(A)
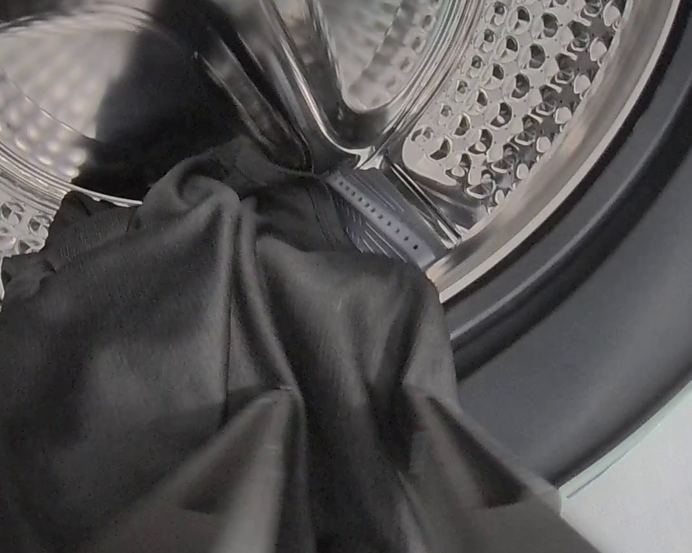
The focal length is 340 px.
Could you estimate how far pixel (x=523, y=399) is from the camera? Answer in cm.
Estimated at 10.6 centimeters.
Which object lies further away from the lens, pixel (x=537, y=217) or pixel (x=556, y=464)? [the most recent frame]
Pixel (x=537, y=217) is the more distant one.
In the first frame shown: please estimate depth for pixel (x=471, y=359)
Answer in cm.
It's roughly 12.1 centimeters from the lens.
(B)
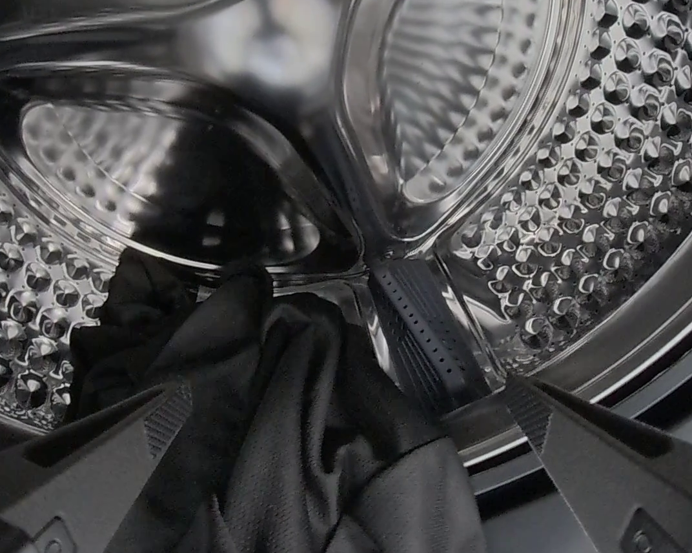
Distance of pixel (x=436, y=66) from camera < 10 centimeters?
No.
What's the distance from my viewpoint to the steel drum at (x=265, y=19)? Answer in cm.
I'd estimate 15.0 centimeters.
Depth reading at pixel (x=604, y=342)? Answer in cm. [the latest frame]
Pixel (x=604, y=342) sits about 14.3 centimeters away.
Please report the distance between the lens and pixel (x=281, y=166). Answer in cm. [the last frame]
24.6 centimeters.
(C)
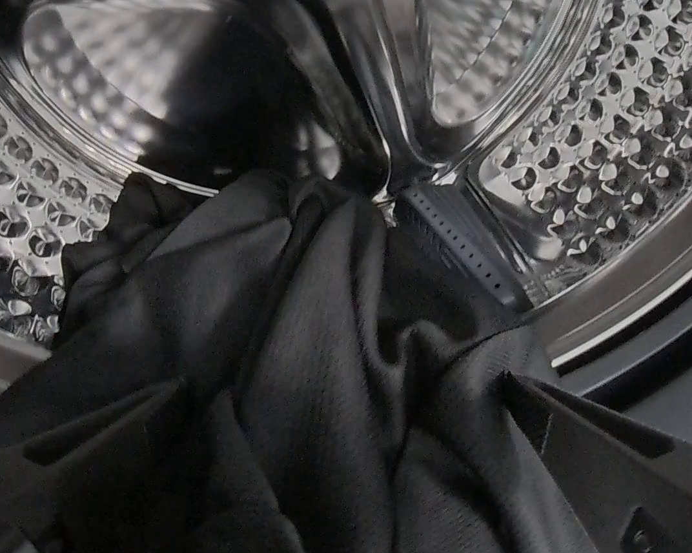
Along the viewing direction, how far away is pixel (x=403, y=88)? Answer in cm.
Its depth is about 23.4 centimeters.
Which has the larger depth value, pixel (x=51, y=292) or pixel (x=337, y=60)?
Pixel (x=337, y=60).
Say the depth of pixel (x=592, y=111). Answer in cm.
Somewhere near 21.3 centimeters.
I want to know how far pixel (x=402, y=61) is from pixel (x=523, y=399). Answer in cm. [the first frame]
Somewhere around 30.8 centimeters.
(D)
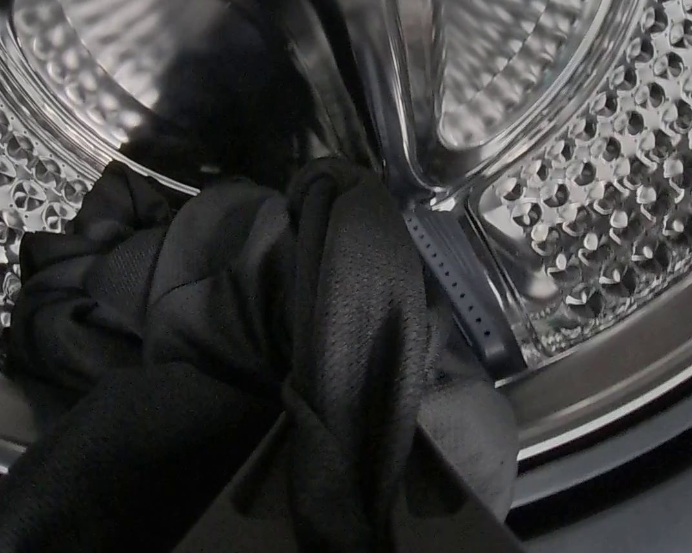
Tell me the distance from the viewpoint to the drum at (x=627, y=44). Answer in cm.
Around 17.5 centimeters.
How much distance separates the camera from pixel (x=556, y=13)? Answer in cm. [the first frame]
That's 17.5 centimeters.
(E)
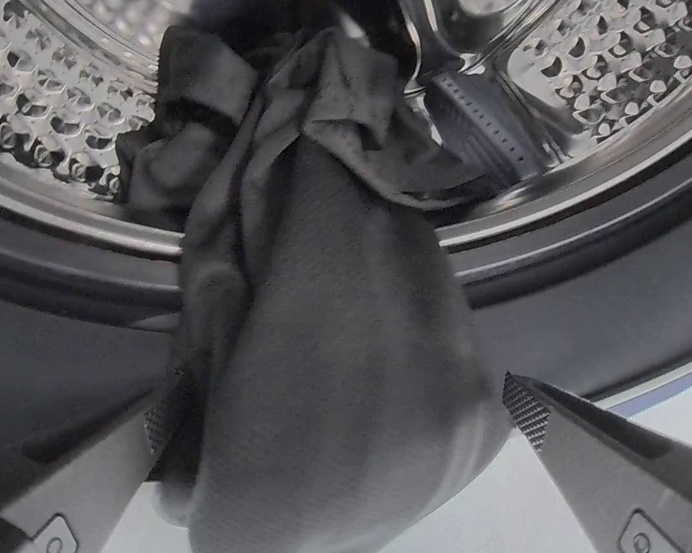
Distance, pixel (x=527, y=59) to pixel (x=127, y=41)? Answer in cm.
The distance is about 36.6 centimeters.
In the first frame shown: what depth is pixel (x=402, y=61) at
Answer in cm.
The depth is 28.4 centimeters.
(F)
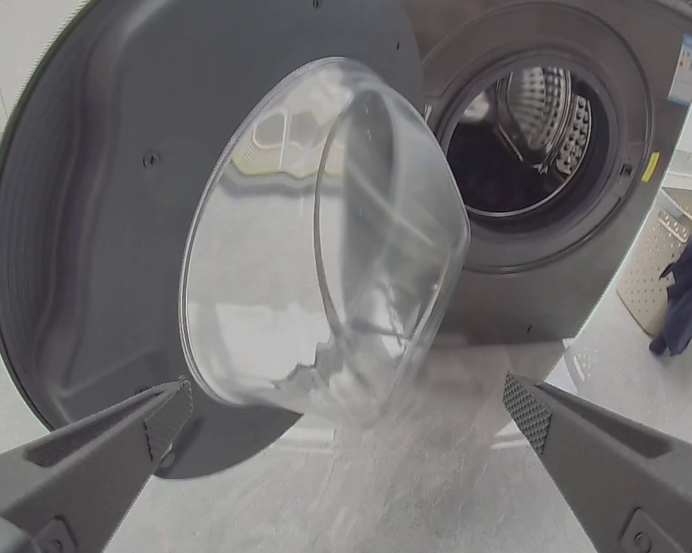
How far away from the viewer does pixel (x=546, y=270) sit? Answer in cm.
Depth: 60.9 centimeters.
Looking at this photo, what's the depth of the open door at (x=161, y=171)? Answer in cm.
About 12.4 centimeters from the camera.
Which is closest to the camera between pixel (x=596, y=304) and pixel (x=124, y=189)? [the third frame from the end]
Closer: pixel (x=596, y=304)
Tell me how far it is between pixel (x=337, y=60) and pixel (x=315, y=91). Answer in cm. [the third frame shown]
Around 3.2 centimeters.
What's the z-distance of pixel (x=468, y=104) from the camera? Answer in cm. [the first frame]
Maybe 26.2 centimeters.
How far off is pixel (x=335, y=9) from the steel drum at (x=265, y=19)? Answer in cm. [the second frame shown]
4.1 centimeters
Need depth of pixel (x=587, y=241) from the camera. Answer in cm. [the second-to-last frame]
Around 11.8 centimeters.
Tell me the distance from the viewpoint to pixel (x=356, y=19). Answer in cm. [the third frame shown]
About 17.4 centimeters from the camera.
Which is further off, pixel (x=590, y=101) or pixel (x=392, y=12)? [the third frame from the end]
The farther one is pixel (x=590, y=101).
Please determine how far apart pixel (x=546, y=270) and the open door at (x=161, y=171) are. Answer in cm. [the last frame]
Roughly 67.8 centimeters in a straight line.
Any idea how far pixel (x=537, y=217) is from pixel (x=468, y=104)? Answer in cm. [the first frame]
Somewhere around 19.8 centimeters.
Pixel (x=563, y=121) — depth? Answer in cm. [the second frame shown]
Approximately 24.3 centimeters.
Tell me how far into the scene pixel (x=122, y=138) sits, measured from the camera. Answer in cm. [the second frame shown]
That's 21.2 centimeters.
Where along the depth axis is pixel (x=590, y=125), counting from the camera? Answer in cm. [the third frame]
Somewhere near 21.5 centimeters.
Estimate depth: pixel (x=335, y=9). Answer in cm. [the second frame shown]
Estimated at 15.2 centimeters.
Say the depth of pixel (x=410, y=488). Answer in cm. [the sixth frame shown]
55.9 centimeters from the camera.
